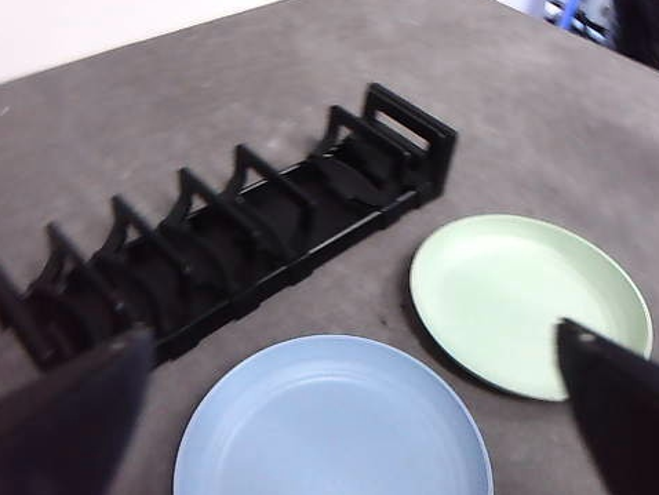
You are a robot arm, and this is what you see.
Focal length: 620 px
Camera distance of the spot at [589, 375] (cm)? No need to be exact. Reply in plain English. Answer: In this image, the depth of the spot at [589, 375] is roughly 12 centimetres.
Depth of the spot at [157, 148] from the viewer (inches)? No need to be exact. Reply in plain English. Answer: From the viewpoint of this photo, the spot at [157, 148] is 26 inches away.
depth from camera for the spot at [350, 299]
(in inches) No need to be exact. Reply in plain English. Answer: The spot at [350, 299] appears at a camera distance of 21 inches.
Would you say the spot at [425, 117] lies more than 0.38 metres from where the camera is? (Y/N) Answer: Y
